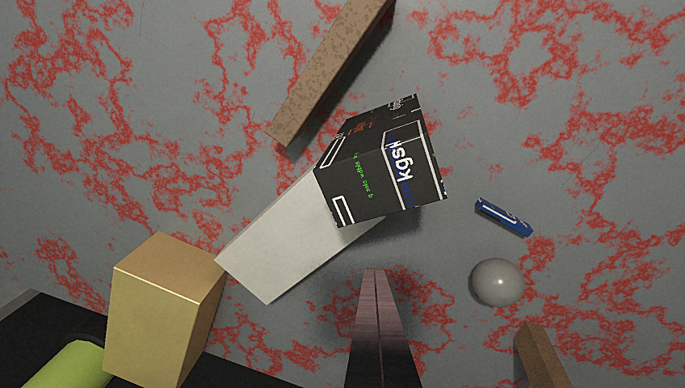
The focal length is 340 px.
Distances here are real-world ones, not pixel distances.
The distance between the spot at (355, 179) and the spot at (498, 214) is 17.0 cm.
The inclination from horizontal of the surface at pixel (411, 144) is 1°.
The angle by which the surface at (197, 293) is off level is 90°.
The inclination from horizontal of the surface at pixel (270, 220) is 0°.
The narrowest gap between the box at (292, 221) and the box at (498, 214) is 7.6 cm.
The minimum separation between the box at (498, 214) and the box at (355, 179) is 7.2 cm.
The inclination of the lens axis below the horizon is 64°.
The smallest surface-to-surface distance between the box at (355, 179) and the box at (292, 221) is 1.2 cm.
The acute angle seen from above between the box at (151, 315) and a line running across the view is 67°.
